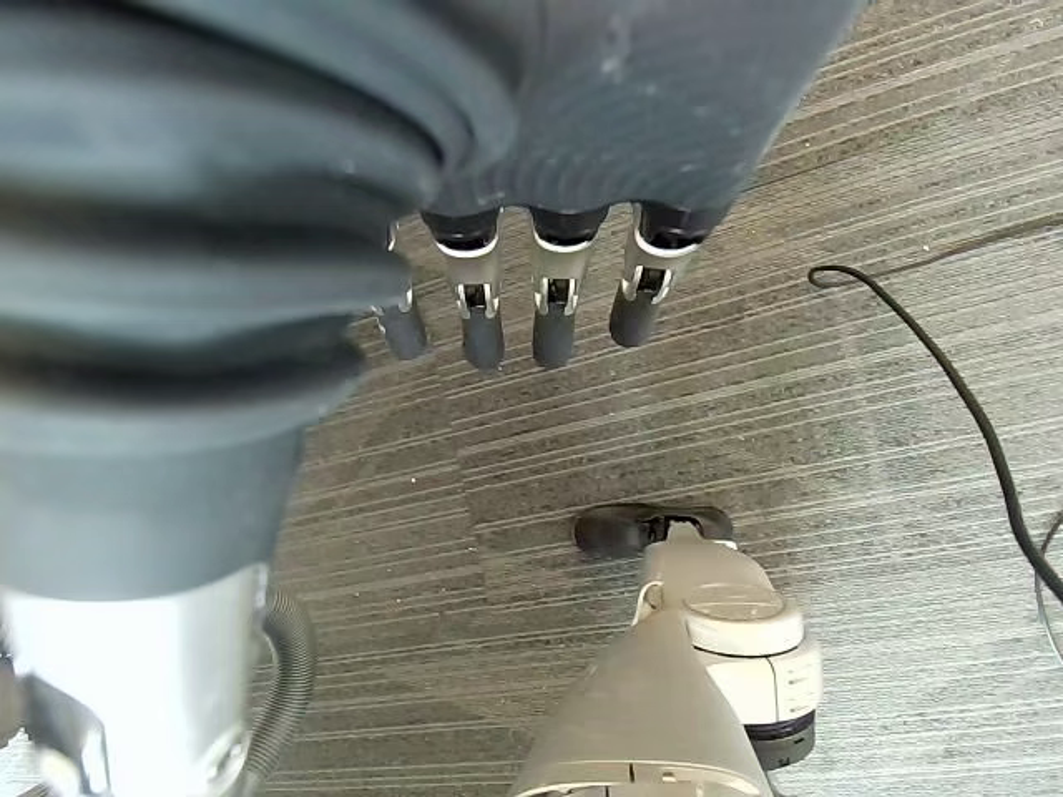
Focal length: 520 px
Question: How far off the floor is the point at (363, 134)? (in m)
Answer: 0.610 m

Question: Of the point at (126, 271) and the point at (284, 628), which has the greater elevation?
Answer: the point at (126, 271)

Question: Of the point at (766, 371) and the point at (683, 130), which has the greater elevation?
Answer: the point at (683, 130)

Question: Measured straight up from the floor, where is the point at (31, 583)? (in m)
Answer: 0.622 m

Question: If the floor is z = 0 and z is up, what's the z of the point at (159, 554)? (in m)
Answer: 0.616 m

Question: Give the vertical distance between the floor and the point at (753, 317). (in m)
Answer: 0.000 m

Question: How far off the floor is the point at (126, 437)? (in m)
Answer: 0.623 m

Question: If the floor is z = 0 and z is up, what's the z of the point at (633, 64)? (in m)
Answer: 0.592 m

